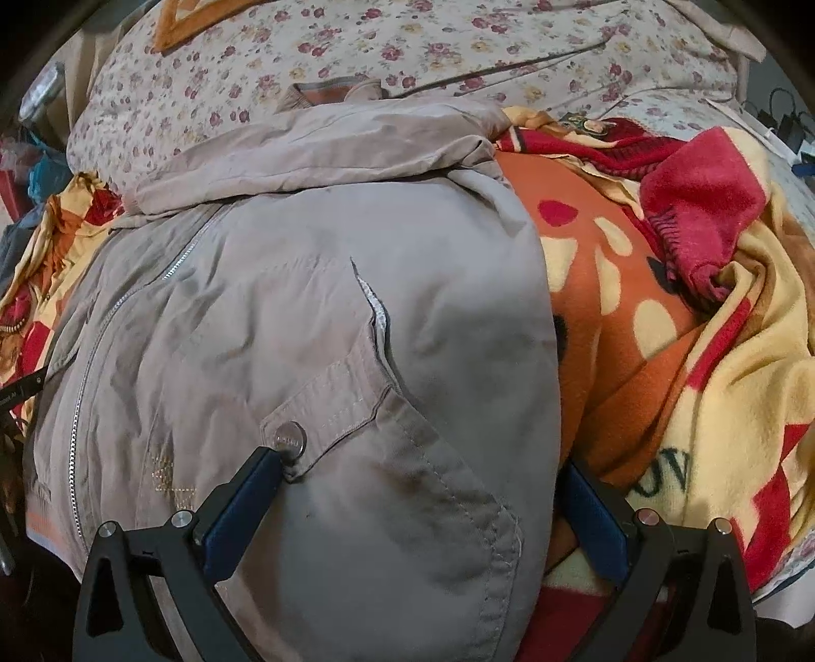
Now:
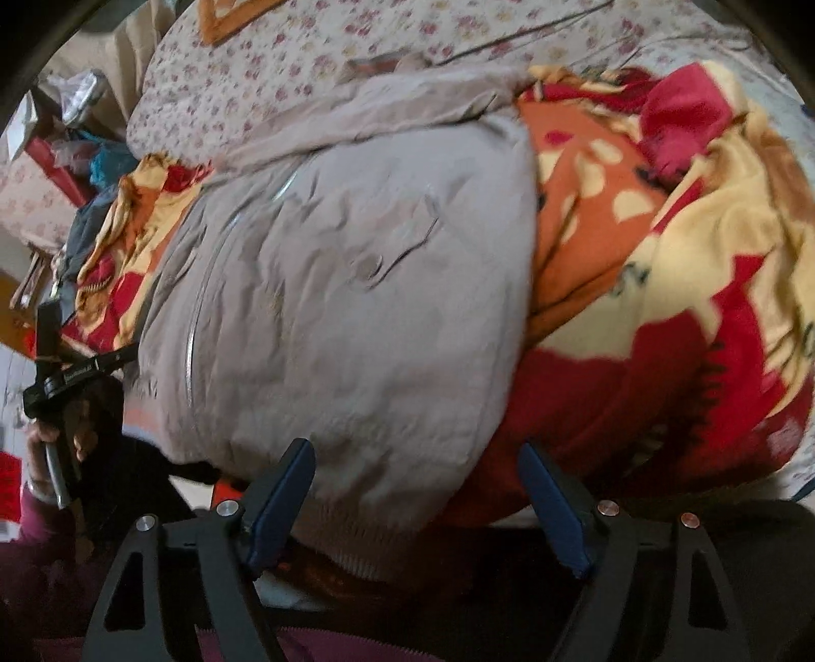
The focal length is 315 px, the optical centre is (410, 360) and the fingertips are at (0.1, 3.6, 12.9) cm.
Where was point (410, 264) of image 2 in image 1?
[352, 467]
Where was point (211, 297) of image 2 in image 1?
[85, 431]
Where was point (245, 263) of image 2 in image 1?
[119, 391]
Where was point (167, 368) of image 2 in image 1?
[57, 498]
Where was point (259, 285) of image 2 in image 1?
[138, 435]
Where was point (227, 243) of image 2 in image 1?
[101, 346]
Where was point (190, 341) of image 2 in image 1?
[70, 486]
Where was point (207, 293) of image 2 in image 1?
[81, 421]
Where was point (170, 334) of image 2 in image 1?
[55, 457]
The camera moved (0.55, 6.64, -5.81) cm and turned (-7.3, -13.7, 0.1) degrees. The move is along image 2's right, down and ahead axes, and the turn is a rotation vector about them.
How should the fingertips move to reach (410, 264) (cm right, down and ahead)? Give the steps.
Same point in image 1: (352, 467)
Lens distortion: small
Corrected for the turn = (352, 467) rotated by (7.3, 13.7, -0.1) degrees = (429, 423)
Parallax in y = 423 - 264 = 159 px
Pixels from centre = 423 - 360 = 63 px
Depth = (focal length * move down - pixels from centre * move ahead) / parallax = (315 * 6.64 - 63 * (-5.81)) / 159 = (2091.6 - (-366.03)) / 159 = 2457.63 / 159 = 15.5 cm
Right of the camera ≈ 0.0 cm
Down from the camera ≈ -4.9 cm
From the fingertips = (right, down, depth) - fingertips = (0.0, -4.9, 15.5) - (0.1, 3.6, 12.9) = (-0.1, -8.5, 2.6) cm
Between the fingers? no
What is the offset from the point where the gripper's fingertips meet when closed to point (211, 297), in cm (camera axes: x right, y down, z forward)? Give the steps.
Same point in image 1: (85, 431)
Lens distortion: too large to triangulate
Depth ≈ 18.1 cm
Right of the camera ≈ -13.6 cm
Down from the camera ≈ -4.3 cm
From the fingertips = (right, down, depth) - fingertips = (-13.6, -4.3, 18.1) - (0.1, 3.6, 12.9) = (-13.7, -7.9, 5.2) cm
Between the fingers? no
